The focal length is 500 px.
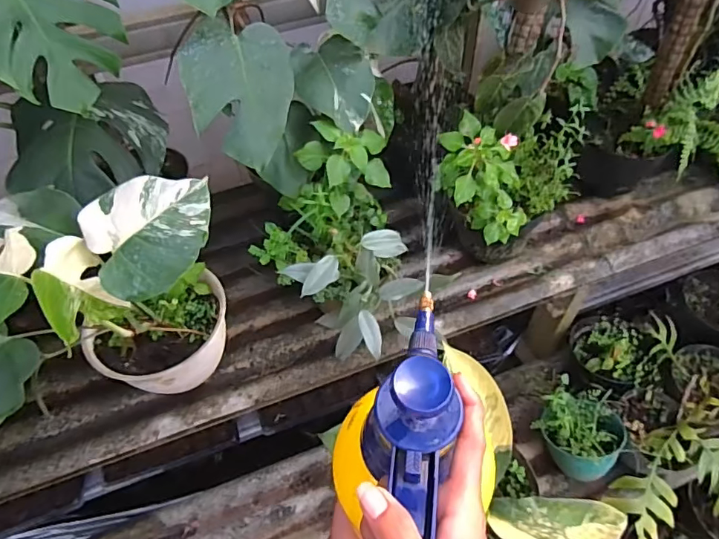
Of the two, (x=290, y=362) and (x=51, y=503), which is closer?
(x=290, y=362)

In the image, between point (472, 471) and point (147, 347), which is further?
point (147, 347)

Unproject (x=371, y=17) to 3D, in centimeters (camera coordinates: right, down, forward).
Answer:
(1.7, -36.3, 71.5)

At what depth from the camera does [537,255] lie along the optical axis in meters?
1.003

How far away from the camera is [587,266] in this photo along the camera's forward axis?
0.955m

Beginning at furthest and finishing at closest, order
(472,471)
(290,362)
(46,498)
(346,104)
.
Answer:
(46,498) > (290,362) > (346,104) > (472,471)

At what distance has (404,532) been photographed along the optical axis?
0.833 feet

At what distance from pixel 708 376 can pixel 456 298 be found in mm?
573

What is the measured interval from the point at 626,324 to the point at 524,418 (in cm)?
29.0

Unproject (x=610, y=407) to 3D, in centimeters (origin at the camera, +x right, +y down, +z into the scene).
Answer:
(50.6, 27.8, 100.2)

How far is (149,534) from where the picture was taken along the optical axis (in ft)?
3.246

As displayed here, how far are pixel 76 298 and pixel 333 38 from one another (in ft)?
1.625

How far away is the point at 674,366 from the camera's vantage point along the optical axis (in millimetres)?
1025

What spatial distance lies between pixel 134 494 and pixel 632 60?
163.5cm

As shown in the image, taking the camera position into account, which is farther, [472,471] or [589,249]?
[589,249]

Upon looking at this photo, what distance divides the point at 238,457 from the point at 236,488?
517 mm

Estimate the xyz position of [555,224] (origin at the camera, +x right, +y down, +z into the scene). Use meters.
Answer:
(0.417, -0.095, 1.053)

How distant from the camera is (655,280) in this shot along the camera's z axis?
1329mm

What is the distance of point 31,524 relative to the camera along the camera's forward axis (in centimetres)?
101.3

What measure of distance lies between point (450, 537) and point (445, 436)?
53mm

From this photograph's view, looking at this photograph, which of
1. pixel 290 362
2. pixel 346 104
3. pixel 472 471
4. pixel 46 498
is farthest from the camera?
pixel 46 498

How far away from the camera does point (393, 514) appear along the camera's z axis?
261 mm

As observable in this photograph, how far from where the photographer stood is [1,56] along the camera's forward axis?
61.4 centimetres
